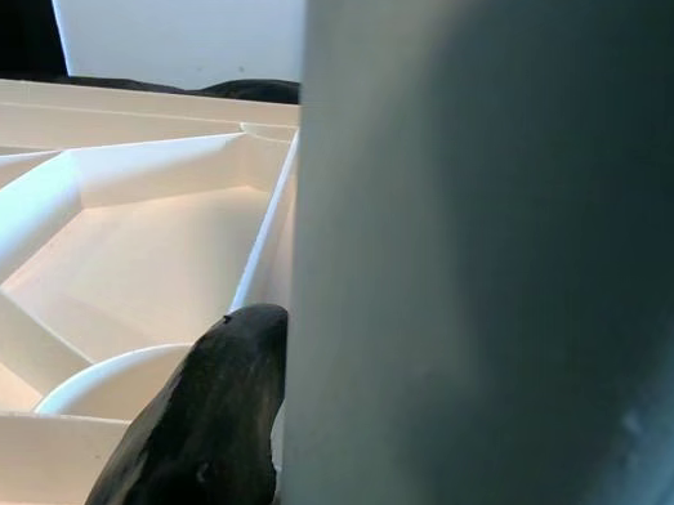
[request] Find the depth of point (174, 393). Give it in centimeters. Number only.
[reply] 6.5
[request] Does point (66, 43) or point (535, 150) sit farther from the camera?
[reply] point (66, 43)
[request] Find the distance between point (407, 420) and point (174, 393). Give it in centimeters. Number only.
[reply] 2.9
[request] From this vantage point, how far off is point (407, 420)? Give it in centimeters. Number only.
[reply] 6.1
